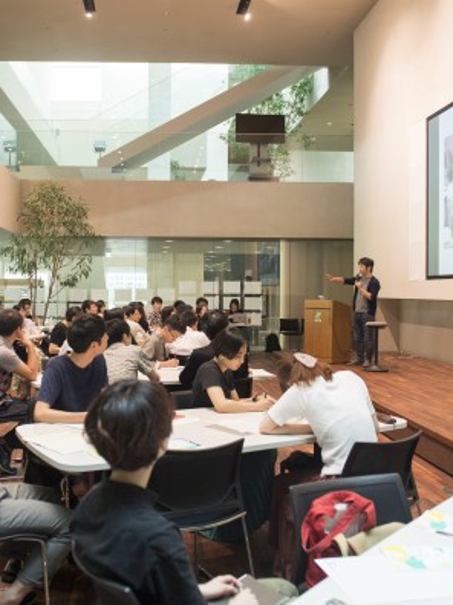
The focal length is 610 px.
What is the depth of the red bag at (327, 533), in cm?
195.9
